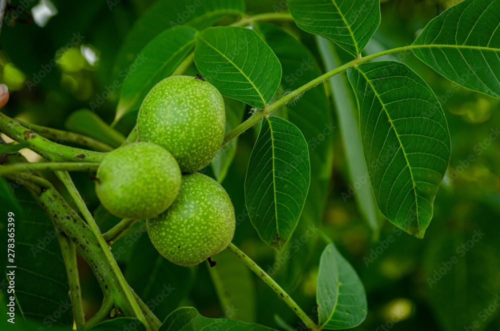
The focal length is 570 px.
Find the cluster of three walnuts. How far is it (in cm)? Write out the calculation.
Location: (172, 172)
Edges: (172, 77), (176, 263)
Apparent size = √((176 - 172)² + (263 - 77)²) = 186 px
Real size ≈ 9.0 cm
Distance = focal length · real size / apparent size = 570 · 9.0 / 186 = 27.6 cm
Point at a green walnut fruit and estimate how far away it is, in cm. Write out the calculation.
Location: (184, 120)
Edges: (159, 83), (210, 161)
Apparent size = √((210 - 159)² + (161 - 83)²) = 93 px
Real size ≈ 4.6 cm
Distance = focal length · real size / apparent size = 570 · 4.6 / 93 = 28.2 cm
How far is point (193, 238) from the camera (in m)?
0.277
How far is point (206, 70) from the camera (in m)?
0.306
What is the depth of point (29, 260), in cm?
33.6
